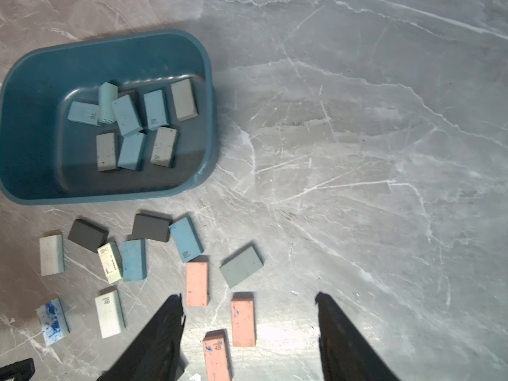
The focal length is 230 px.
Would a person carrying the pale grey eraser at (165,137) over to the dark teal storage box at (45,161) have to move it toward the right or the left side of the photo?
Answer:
left
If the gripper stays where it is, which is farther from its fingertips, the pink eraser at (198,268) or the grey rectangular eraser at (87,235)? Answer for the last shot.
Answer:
grey rectangular eraser
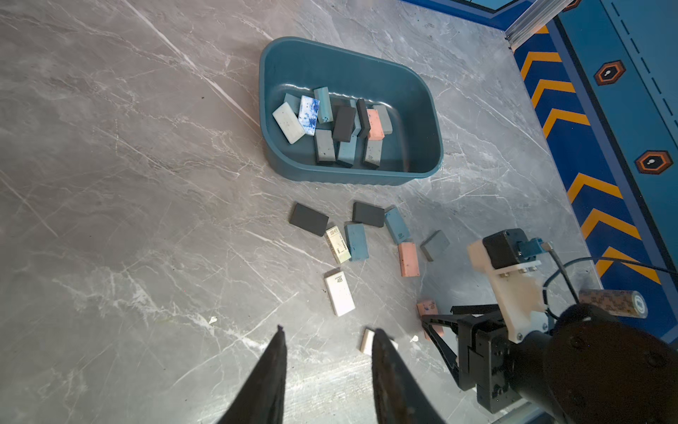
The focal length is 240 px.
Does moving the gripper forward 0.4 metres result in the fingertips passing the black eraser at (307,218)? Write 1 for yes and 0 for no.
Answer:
1
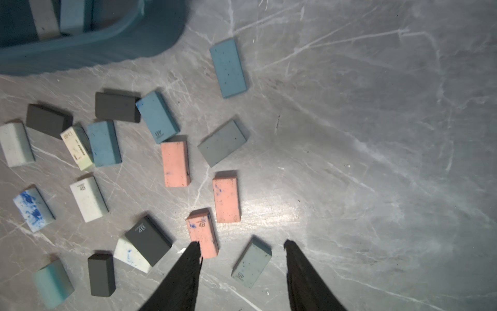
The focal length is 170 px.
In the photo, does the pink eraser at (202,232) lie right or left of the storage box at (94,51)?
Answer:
right
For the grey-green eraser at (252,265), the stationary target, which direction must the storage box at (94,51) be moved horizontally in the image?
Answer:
right
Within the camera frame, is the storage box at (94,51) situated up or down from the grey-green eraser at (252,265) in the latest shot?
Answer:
up
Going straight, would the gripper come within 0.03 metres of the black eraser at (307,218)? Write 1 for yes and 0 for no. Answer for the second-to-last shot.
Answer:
0
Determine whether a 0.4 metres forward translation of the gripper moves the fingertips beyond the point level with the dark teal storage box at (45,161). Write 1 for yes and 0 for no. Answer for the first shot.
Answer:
1
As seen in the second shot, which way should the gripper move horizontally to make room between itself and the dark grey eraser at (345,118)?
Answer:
left
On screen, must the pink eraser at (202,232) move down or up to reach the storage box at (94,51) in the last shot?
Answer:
up
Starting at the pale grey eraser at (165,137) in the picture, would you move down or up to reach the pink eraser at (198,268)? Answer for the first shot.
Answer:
down
